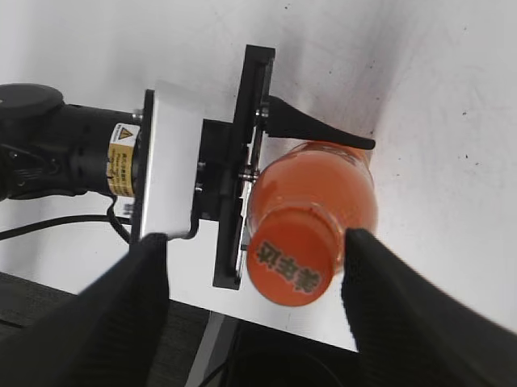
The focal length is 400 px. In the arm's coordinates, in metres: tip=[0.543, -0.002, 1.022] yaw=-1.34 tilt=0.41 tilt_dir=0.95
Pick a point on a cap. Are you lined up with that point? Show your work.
Cap: pixel (292, 264)
Where the gripper would land: (261, 255)
Offset right in the picture ≈ 0.010 m
Offset up in the picture ≈ -0.002 m
Picture right, in the arm's axes = (cos(yaw), sin(yaw)) = (cos(-1.34), sin(-1.34)) = (0.229, -0.973)
Picture up, in the arm's axes = (-sin(yaw), cos(yaw)) = (0.973, 0.229)
Move = offset right × picture right + offset up × picture up = 0.010 × (0.229, -0.973) + (-0.002) × (0.973, 0.229) = (0.000, -0.010) m
Goal = tip + move = (0.543, -0.002) + (0.000, -0.010) = (0.543, -0.012) m
Length of the move = √(0.000² + (-0.010)²) = 0.010 m
Lined up (within 0.02 m)? 0.010 < 0.02, so yes
